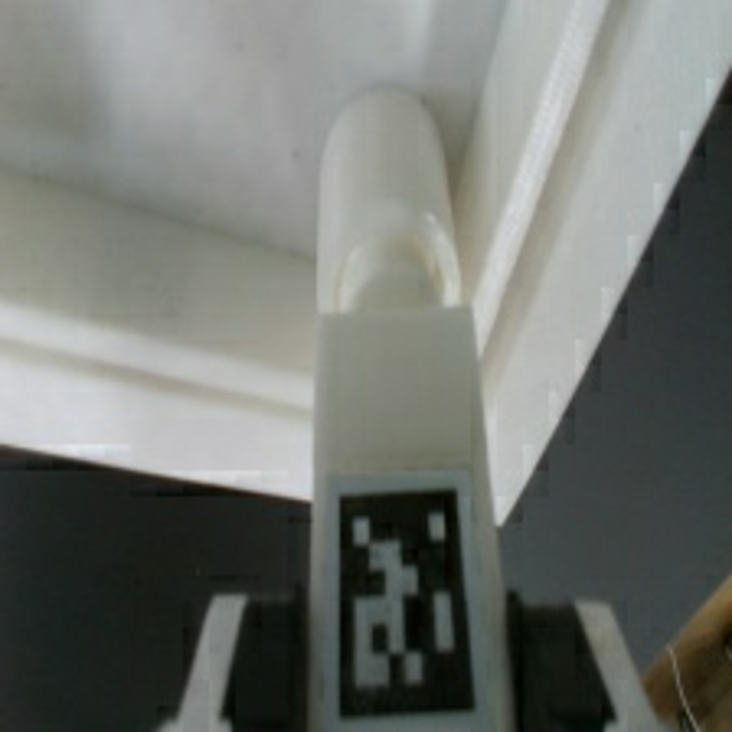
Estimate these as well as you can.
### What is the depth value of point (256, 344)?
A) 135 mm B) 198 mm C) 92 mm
A) 135 mm

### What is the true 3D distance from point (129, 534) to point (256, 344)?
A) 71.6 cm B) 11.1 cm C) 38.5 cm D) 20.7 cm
B) 11.1 cm

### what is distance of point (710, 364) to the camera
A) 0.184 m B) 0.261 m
A) 0.184 m

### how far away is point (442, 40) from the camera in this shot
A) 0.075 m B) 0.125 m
B) 0.125 m

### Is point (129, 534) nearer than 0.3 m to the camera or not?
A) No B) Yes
B) Yes

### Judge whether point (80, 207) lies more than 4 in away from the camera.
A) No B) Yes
B) Yes

